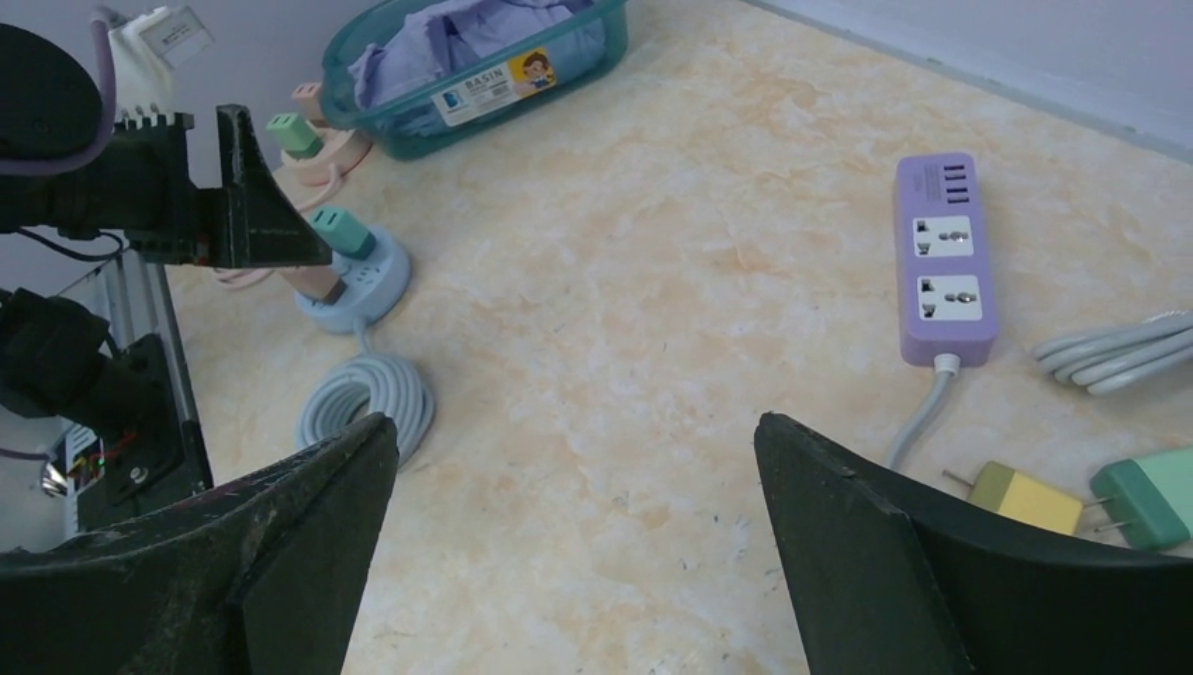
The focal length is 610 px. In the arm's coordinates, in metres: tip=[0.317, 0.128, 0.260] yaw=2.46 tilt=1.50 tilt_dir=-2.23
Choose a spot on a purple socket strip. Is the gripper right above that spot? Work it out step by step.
Purple socket strip: at (941, 245)
Going straight down, the gripper lands at: (707, 626)
Offset right in the image ≈ 0.181 m
Offset up in the image ≈ 0.211 m
Image right, in the arm's axes = (cos(yaw), sin(yaw)) = (cos(2.46), sin(2.46)) = (-0.777, 0.630)
Image up, in the arm's axes = (-sin(yaw), cos(yaw)) = (-0.630, -0.777)
Move = offset right · image right + offset up · image up = 0.181 · (-0.777, 0.630) + 0.211 · (-0.630, -0.777) = (-0.274, -0.050) m
New position = tip + move = (0.317, 0.128) + (-0.274, -0.050) = (0.043, 0.078) m
Distance to move = √((-0.274)² + (-0.050)²) = 0.279 m
Lined up (within 0.02 m)? 0.279 ≥ 0.02, so no
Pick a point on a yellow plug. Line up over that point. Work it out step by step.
Yellow plug: at (1008, 492)
Going straight down, the gripper lands at: (707, 626)
Offset right in the image ≈ 0.163 m
Offset up in the image ≈ 0.048 m
Image right, in the arm's axes = (cos(yaw), sin(yaw)) = (cos(2.46), sin(2.46)) = (-0.777, 0.630)
Image up, in the arm's axes = (-sin(yaw), cos(yaw)) = (-0.630, -0.777)
Move = offset right · image right + offset up · image up = 0.163 · (-0.777, 0.630) + 0.048 · (-0.630, -0.777) = (-0.157, 0.065) m
New position = tip + move = (0.317, 0.128) + (-0.157, 0.065) = (0.160, 0.193) m
Distance to move = √((-0.157)² + 0.065²) = 0.170 m
Lined up to begin with (within 0.02 m)? 0.170 ≥ 0.02, so no
